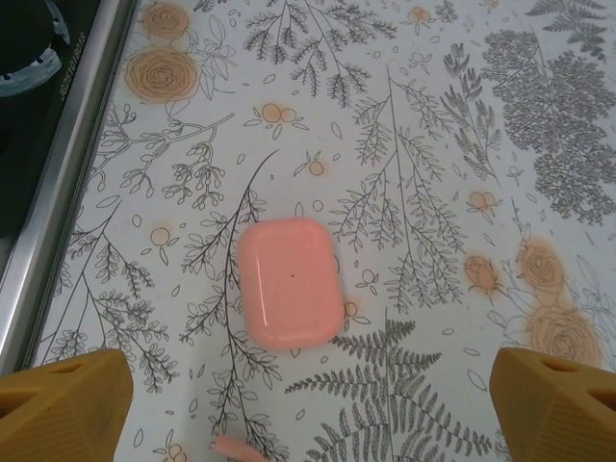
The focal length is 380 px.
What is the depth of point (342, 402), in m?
0.17
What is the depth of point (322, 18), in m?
0.25
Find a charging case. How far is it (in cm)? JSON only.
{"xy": [290, 281], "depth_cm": 16.8}
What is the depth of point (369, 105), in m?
0.23
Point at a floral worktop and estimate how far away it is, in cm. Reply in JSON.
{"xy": [539, 115], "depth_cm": 25.7}
